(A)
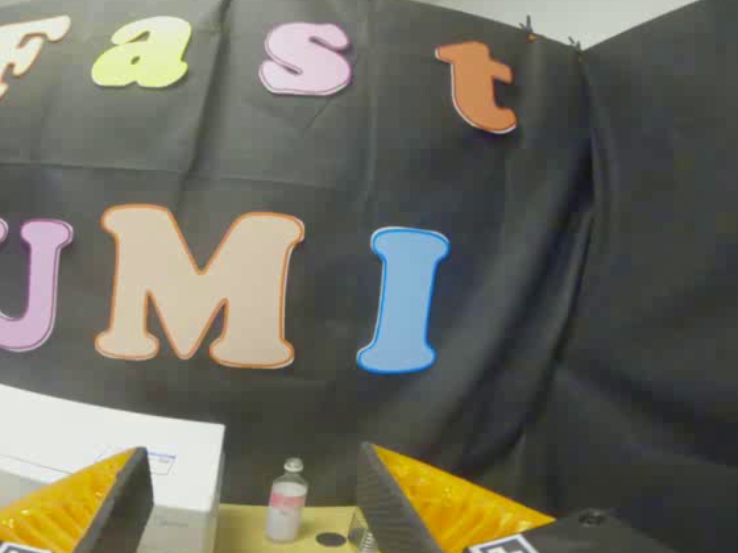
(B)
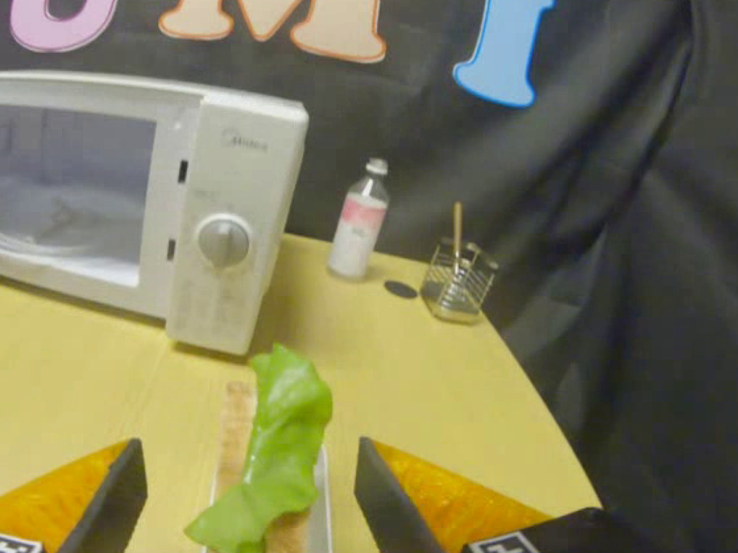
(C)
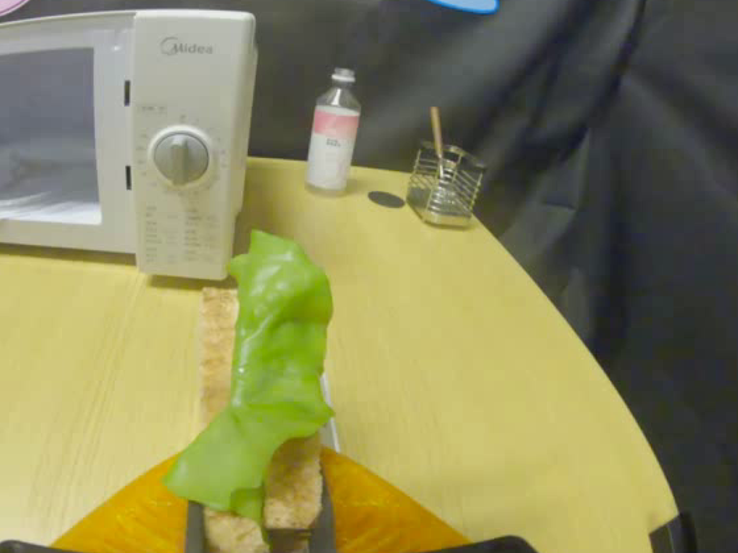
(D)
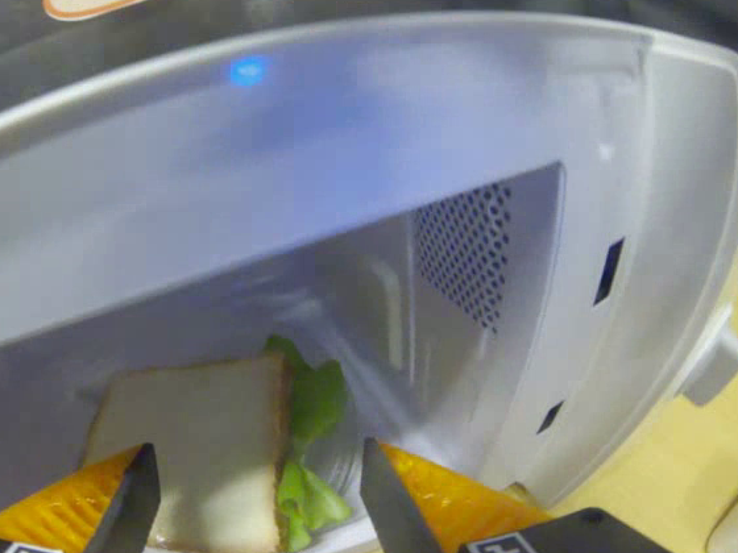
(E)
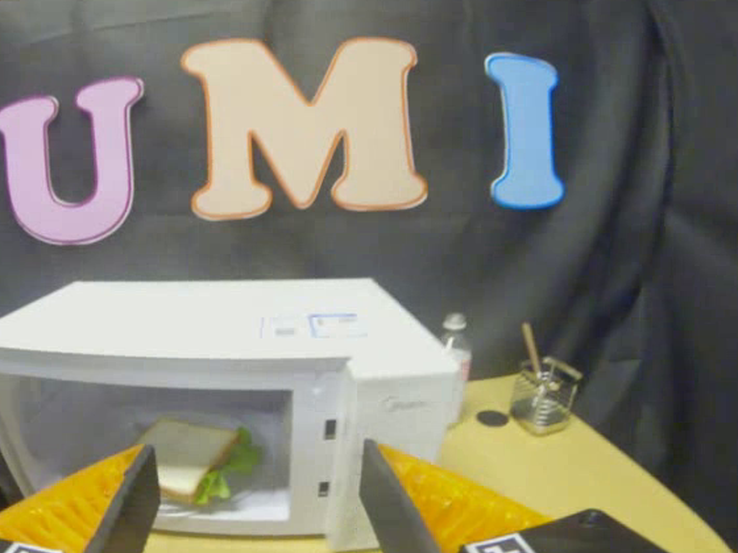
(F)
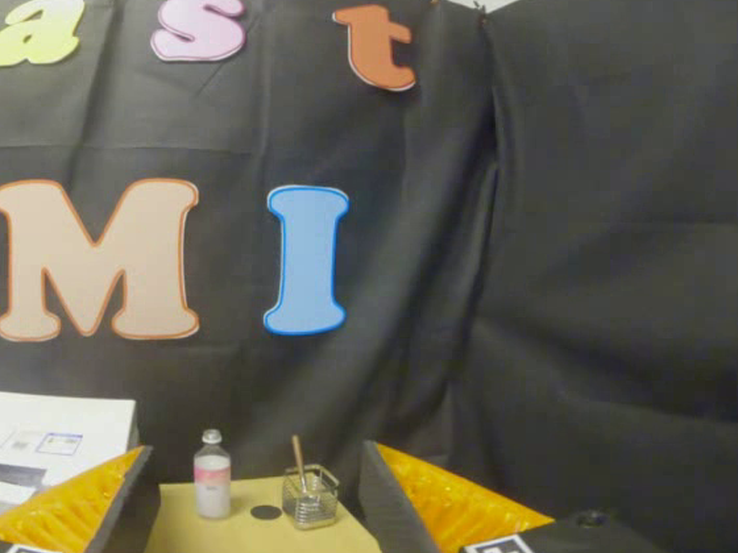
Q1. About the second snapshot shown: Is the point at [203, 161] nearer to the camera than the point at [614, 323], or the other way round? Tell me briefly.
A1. Closer: the point at [203, 161]

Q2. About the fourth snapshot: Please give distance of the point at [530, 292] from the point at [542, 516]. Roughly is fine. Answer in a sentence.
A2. My estimate is 7 centimeters.

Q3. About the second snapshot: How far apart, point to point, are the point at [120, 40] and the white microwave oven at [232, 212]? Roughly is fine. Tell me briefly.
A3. About 51 centimeters apart.

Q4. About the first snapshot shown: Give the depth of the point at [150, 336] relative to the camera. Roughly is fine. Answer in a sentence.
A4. I'd estimate 66 centimeters.

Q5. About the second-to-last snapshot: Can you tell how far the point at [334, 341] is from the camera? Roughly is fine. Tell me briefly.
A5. Approximately 35 centimeters.

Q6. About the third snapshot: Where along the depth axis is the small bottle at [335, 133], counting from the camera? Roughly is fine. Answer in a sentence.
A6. It's 53 centimeters away.

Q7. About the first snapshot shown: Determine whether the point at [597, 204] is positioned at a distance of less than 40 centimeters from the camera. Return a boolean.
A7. false

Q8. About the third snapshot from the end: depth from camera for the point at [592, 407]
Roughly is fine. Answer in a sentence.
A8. The depth is 16 centimeters.

